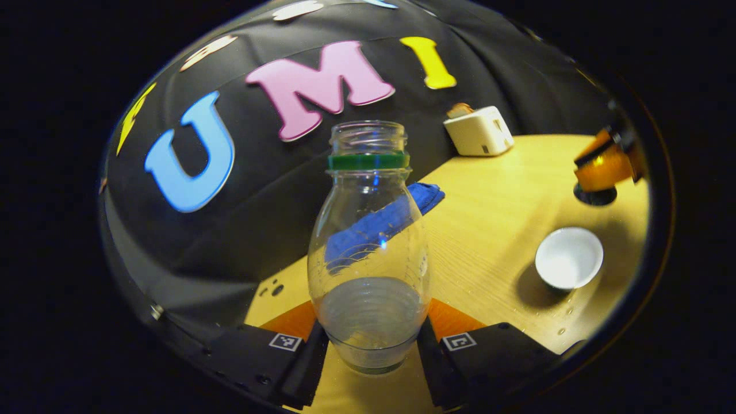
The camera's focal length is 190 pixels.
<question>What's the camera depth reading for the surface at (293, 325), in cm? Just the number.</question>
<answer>7.7</answer>
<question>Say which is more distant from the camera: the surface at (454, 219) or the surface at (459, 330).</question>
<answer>surface at (454, 219)</answer>
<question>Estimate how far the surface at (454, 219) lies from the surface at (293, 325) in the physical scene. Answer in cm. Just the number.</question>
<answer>30.2</answer>
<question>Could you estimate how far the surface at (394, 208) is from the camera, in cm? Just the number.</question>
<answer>7.3</answer>
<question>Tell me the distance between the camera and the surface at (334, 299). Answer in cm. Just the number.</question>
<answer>7.3</answer>
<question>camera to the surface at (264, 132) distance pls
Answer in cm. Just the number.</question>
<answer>35.7</answer>
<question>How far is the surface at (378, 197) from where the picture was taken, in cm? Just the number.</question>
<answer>7.3</answer>
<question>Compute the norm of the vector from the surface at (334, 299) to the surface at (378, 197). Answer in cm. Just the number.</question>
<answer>5.5</answer>
